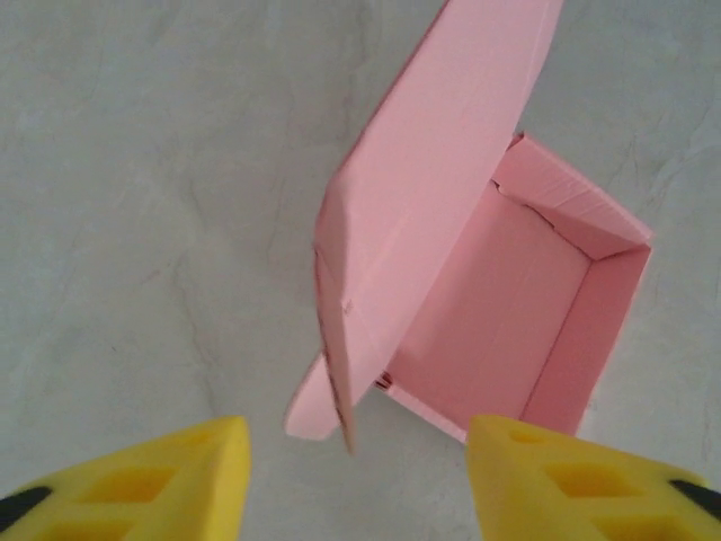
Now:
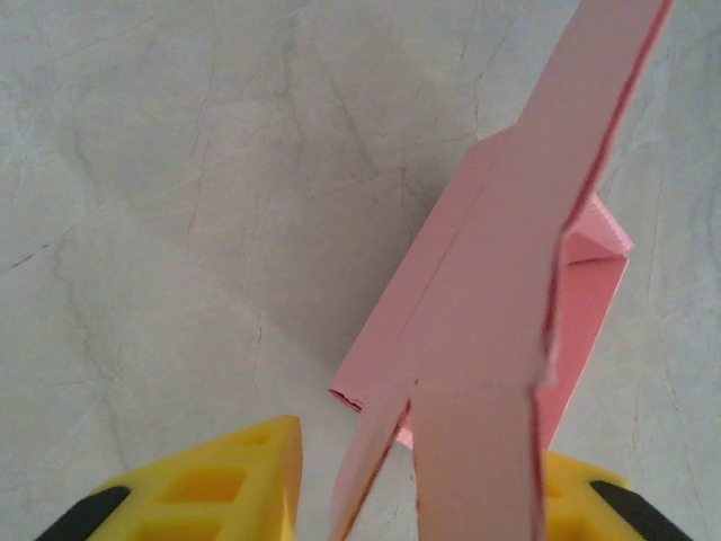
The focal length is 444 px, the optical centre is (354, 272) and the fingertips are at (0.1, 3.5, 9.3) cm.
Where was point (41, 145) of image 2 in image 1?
[167, 192]
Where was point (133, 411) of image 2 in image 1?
[225, 389]
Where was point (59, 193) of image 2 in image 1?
[178, 225]
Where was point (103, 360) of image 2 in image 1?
[205, 349]
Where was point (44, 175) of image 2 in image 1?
[169, 213]
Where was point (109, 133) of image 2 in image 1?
[213, 179]
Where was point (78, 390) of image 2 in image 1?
[187, 371]
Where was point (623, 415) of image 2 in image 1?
[690, 420]
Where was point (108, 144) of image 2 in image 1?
[212, 187]
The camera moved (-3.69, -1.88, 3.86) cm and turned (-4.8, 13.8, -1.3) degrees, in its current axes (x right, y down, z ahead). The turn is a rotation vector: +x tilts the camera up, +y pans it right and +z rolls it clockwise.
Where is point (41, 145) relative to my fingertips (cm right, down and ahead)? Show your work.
In image 1: (167, 192)
Lens distortion: small, but the parallax is too slight for a reliable depth
Estimated depth ≈ 21.6 cm
Right of the camera ≈ -15.4 cm
Down from the camera ≈ -6.2 cm
From the fingertips = (right, down, depth) − fingertips = (-15.4, -6.2, 21.6) − (0.1, 3.5, 9.3) = (-15.5, -9.7, 12.3) cm
Between the fingers? no
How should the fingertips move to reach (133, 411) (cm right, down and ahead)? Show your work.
In image 1: (225, 389)
Lens distortion: small
With the camera's turn undone = (225, 389) rotated by (4.8, -13.8, 1.3) degrees = (99, 356)
Parallax in y = 356 − 411 = -55 px
Pixels from centre = 356 − 272 = 84 px
Depth = (focal length × move down − pixels from centre × move ahead) / parallax = (444 × (-1.88) − 84 × 3.86) / (-55) = (-834.72 − 324.24) / (-55) = -1158.96 / (-55) = 21.1 cm
Right of the camera = (x − centre x) × depth / focal length = (133 − 354) × 21.1 / 444 = -10.5 cm
Down from the camera = (y − centre y) × depth / focal length = (411 − 272) × 21.1 / 444 = 6.6 cm
From the fingertips = (right, down, depth) − fingertips = (-10.5, 6.6, 21.1) − (0.1, 3.5, 9.3) = (-10.6, 3.1, 11.8) cm
Between the fingers? no
